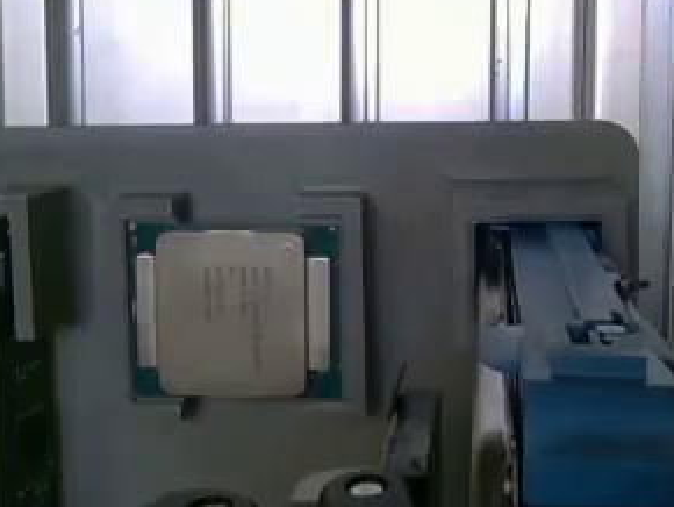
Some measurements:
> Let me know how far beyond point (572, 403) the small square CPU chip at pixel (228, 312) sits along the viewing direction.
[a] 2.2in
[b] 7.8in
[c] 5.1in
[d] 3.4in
c
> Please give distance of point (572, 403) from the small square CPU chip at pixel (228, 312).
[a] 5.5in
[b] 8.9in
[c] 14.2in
a
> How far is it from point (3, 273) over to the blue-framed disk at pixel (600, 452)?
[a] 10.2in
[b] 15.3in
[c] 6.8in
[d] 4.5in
c
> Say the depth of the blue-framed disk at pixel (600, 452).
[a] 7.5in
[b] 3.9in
b
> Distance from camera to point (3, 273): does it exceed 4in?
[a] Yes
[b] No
a
